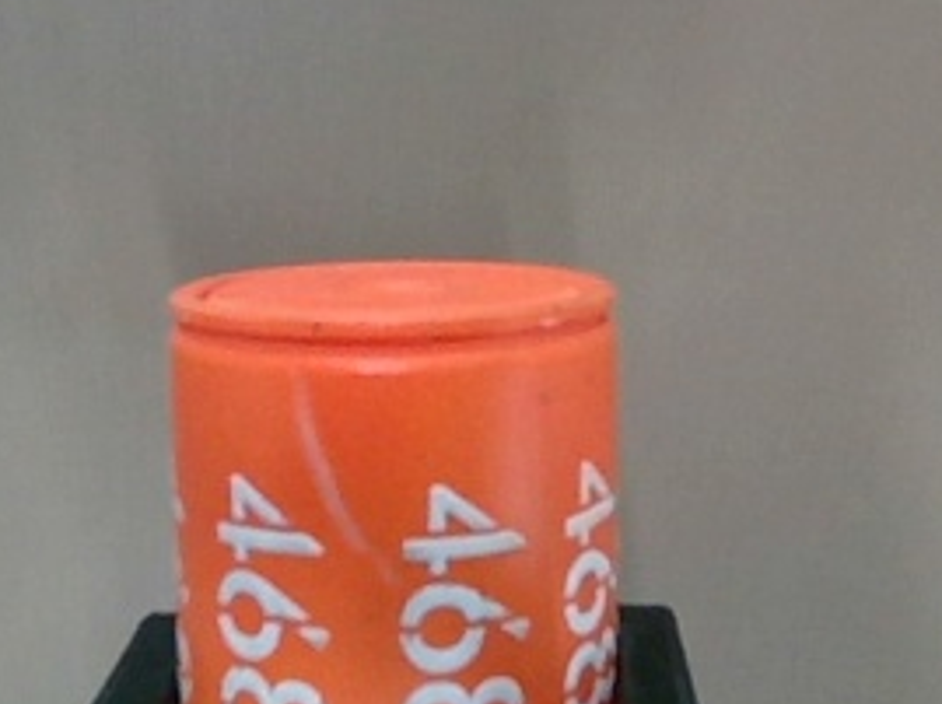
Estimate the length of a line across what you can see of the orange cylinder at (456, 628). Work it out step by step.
Actual span ≈ 4.1 cm
Opposite edges: (180, 628), (614, 628)
Span in pixels = 614 − 180 = 434 px
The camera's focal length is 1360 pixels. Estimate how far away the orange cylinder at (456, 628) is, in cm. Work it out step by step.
Distance from the camera = focal length × actual span / span in pixels = 1360 × 4.1 / 434 = 12.8 cm
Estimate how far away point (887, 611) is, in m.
0.227
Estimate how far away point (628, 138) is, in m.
0.216
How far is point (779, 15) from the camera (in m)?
0.218
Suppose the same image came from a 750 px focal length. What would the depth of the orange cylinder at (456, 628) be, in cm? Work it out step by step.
Distance from the camera = focal length × actual span / span in pixels = 750 × 4.1 / 434 = 7.1 cm
